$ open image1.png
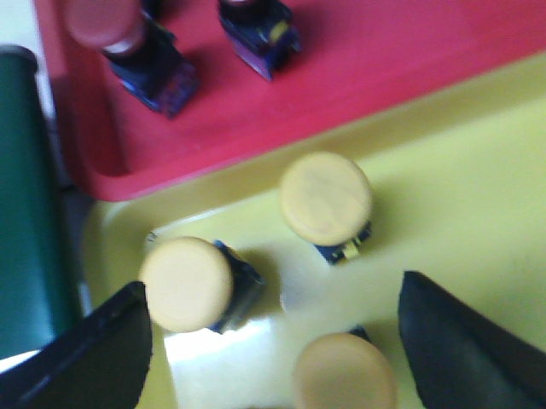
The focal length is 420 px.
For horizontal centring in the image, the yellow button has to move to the right.
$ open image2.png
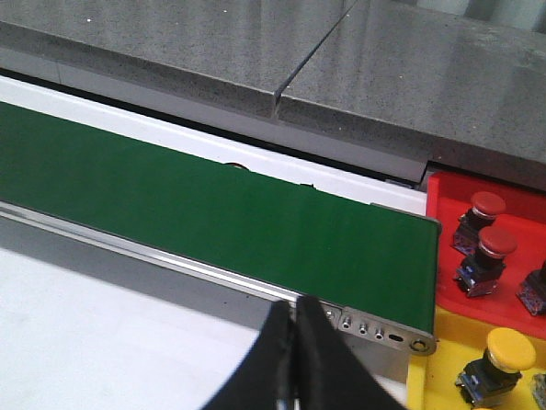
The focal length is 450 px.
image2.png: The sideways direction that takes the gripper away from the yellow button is left.
